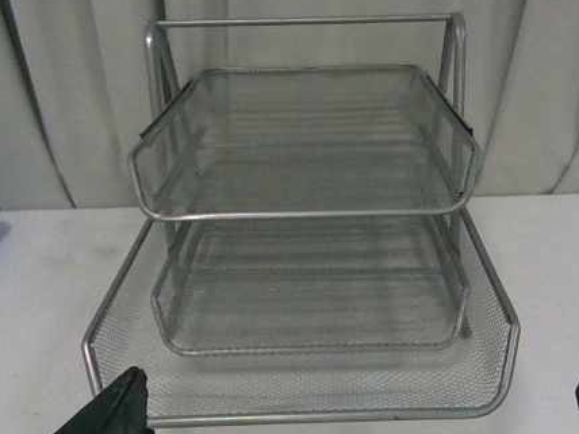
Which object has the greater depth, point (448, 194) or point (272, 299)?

point (272, 299)

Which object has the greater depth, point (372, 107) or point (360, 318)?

point (372, 107)

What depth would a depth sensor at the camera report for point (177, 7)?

617 millimeters

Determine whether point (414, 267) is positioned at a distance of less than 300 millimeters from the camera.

nope

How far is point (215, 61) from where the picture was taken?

650 millimeters

